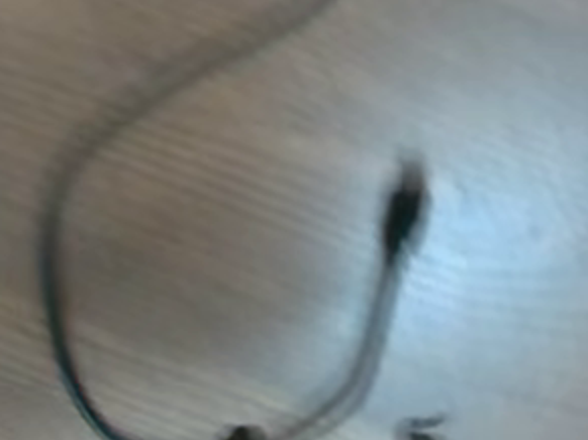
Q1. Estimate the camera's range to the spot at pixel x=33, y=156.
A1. 30.5 cm

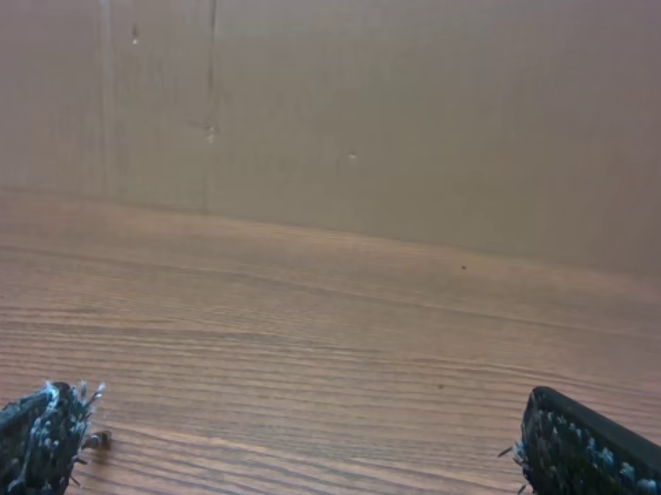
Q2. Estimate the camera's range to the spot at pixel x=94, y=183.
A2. 62.3 cm

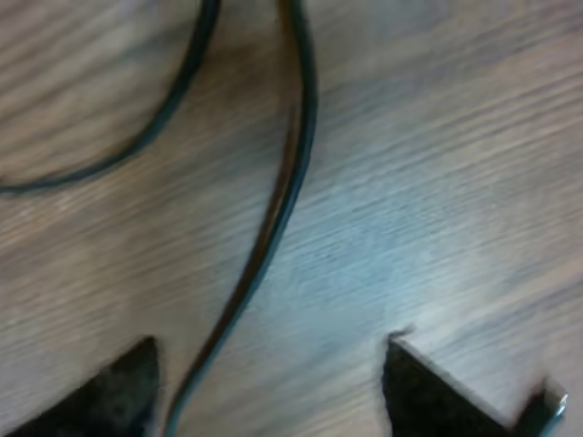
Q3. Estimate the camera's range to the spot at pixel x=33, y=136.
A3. 11.2 cm

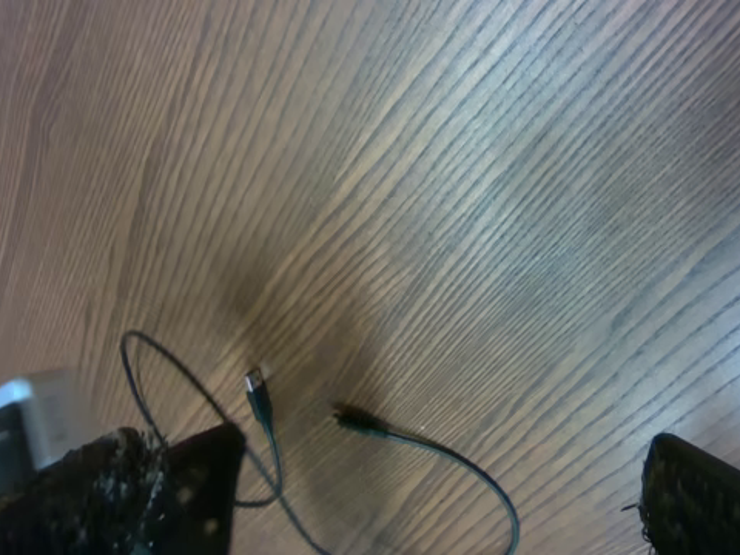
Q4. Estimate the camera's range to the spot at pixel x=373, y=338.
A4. 32.3 cm

